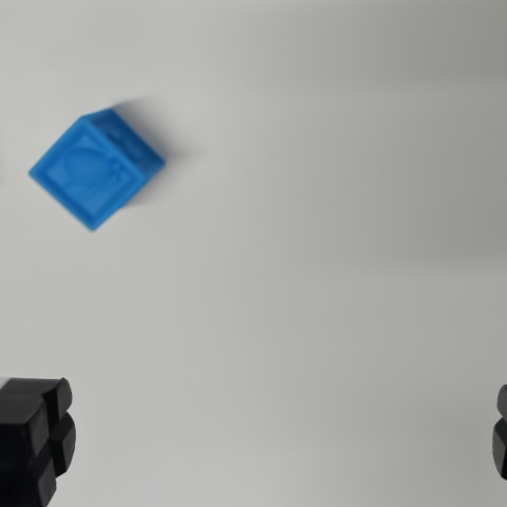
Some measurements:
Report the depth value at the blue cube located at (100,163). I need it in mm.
339
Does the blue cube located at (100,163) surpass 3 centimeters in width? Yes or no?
yes
